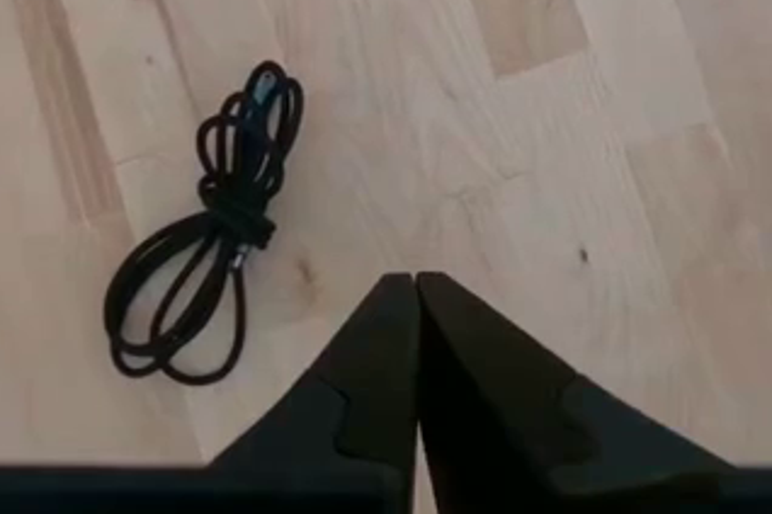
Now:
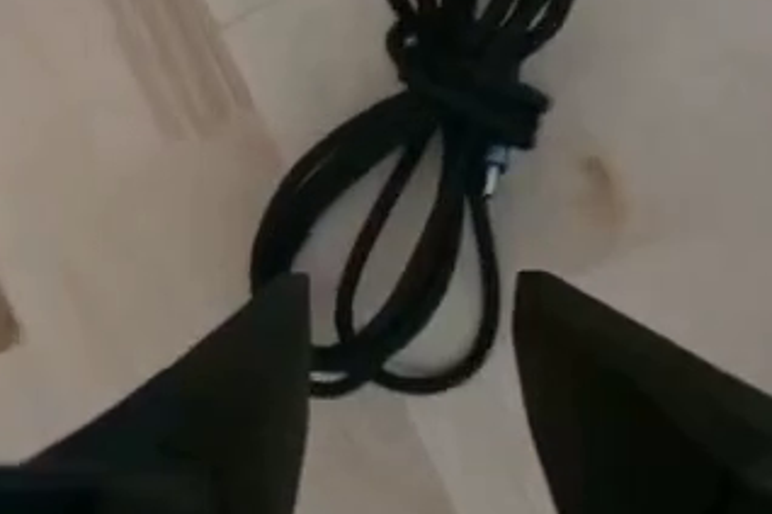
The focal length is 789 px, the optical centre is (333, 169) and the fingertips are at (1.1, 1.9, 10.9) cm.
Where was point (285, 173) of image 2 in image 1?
[135, 246]
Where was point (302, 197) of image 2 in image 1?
[144, 261]
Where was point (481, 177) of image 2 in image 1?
[233, 259]
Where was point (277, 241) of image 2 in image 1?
[126, 284]
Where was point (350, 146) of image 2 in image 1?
[176, 235]
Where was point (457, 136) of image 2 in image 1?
[227, 237]
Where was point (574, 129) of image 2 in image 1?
[295, 244]
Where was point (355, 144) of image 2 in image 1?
[178, 234]
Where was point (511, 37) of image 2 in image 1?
[256, 191]
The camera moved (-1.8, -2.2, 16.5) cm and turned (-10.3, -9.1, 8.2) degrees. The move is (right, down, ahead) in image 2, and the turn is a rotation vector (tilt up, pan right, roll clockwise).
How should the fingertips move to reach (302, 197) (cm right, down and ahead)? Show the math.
Match in image 1: (144, 261)
Lens distortion: small
Corrected for the turn = (144, 261) rotated by (10.3, 9.1, -8.2) degrees = (278, 135)
Shift in y = 135 − 197 = -62 px
Pixels from centre = 135 − 169 = -34 px
Depth = (focal length × move down − pixels from centre × move ahead) ÷ shift = (789 × (-2.2) − (-34) × 16.5) ÷ (-62) = (-1735.8 − (-561)) ÷ (-62) = -1174.8 ÷ (-62) = 18.9 cm
Right of the camera = (x − centre x) × depth ÷ focal length = (302 − 333) × 18.9 ÷ 789 = -0.7 cm
Down from the camera = (y − centre y) × depth ÷ focal length = (197 − 169) × 18.9 ÷ 789 = 0.7 cm
Offset = (right, down, depth) − fingertips = (-0.7, 0.7, 18.9) − (1.1, 1.9, 10.9) = (-1.8, -1.2, 8.0) cm
If I closed now, would that point be between the fingertips? no
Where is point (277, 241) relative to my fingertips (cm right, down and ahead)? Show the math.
Match in image 1: (126, 284)
Lens distortion: small
Corrected for the turn = (126, 284) rotated by (10.3, 9.1, -8.2) degrees = (265, 159)
Shift in y = 159 − 241 = -82 px
Pixels from centre = 159 − 169 = -10 px
Depth = (focal length × move down − pixels from centre × move ahead) ÷ shift = (789 × (-2.2) − (-10) × 16.5) ÷ (-82) = (-1735.8 − (-165)) ÷ (-82) = -1570.8 ÷ (-82) = 19.2 cm
Right of the camera = (x − centre x) × depth ÷ focal length = (277 − 333) × 19.2 ÷ 789 = -1.4 cm
Down from the camera = (y − centre y) × depth ÷ focal length = (241 − 169) × 19.2 ÷ 789 = 1.8 cm
Offset = (right, down, depth) − fingertips = (-1.4, 1.8, 19.2) − (1.1, 1.9, 10.9) = (-2.5, -0.1, 8.3) cm
If I closed now, would that point be between the fingertips? no
